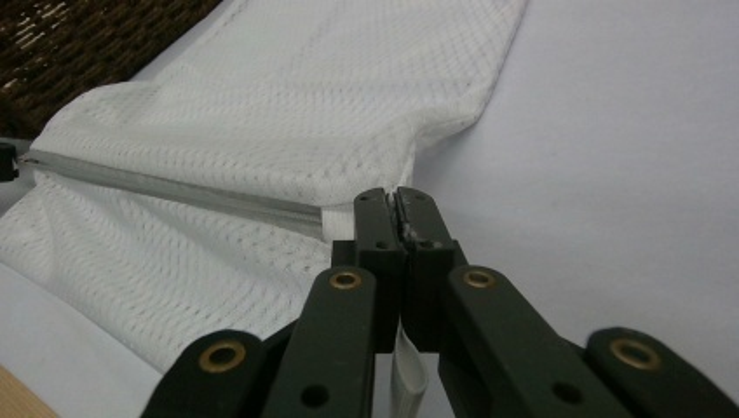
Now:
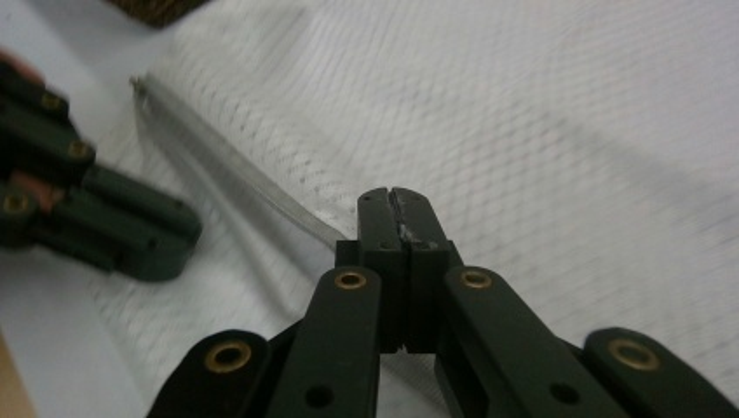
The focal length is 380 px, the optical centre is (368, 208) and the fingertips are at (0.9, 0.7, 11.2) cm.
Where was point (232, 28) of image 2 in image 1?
[93, 108]
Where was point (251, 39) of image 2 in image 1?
[108, 110]
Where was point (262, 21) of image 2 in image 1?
[114, 100]
